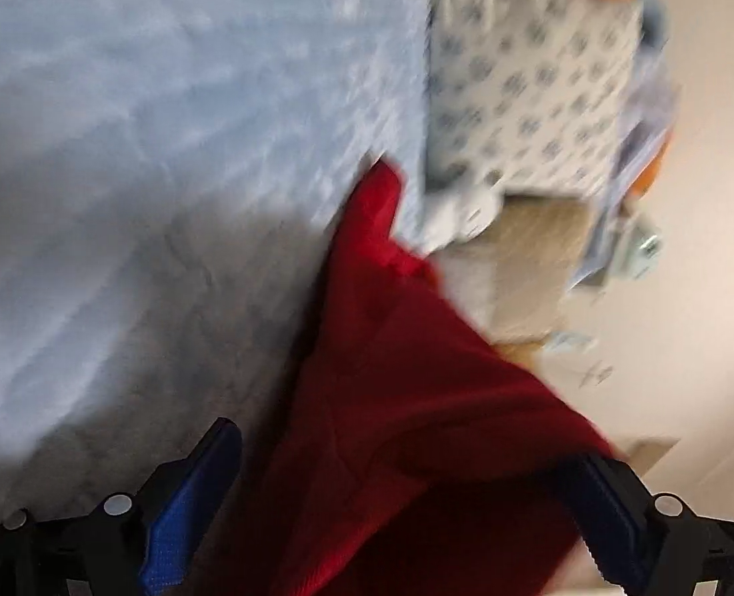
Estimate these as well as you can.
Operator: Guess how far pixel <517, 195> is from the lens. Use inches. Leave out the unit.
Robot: 28.3
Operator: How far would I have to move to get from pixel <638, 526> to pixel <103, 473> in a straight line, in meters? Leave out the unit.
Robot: 0.120
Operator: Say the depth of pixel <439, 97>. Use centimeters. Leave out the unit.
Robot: 53.9
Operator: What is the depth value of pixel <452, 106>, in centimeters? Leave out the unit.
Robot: 53.9
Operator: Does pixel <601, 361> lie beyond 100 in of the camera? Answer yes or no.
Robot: no
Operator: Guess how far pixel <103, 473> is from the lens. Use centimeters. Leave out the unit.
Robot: 7.9
